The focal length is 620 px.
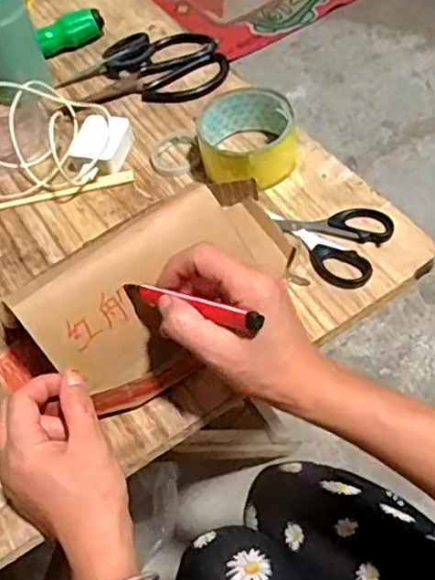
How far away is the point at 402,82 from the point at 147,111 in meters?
0.980

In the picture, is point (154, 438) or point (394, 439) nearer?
point (394, 439)

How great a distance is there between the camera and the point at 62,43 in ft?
2.353

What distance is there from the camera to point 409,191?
1273mm

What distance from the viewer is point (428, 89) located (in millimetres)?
1445

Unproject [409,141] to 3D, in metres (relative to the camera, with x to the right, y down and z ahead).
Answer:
(0.416, -0.321, 1.377)

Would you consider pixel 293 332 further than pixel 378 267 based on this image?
No

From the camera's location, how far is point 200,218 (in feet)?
1.490

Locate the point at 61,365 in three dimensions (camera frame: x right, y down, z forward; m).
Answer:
(-0.107, 0.052, 0.426)

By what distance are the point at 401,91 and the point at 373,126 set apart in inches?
4.79

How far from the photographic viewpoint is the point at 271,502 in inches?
21.94

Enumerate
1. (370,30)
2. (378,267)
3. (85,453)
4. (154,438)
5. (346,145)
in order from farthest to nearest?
(370,30) → (346,145) → (378,267) → (154,438) → (85,453)

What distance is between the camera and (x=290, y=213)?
1.794 ft

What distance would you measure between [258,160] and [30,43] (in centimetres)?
29.2

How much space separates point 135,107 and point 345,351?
0.602 meters

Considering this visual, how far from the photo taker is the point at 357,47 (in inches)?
62.66

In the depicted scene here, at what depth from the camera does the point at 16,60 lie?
0.658m

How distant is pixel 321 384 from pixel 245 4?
1.594 meters

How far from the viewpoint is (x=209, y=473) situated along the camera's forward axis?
3.197 feet

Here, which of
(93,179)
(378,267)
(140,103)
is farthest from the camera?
(140,103)

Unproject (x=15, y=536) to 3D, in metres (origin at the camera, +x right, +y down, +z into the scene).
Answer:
(-0.139, 0.170, 0.420)

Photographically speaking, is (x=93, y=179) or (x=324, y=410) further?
(x=93, y=179)

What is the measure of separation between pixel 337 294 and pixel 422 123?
104.3 cm
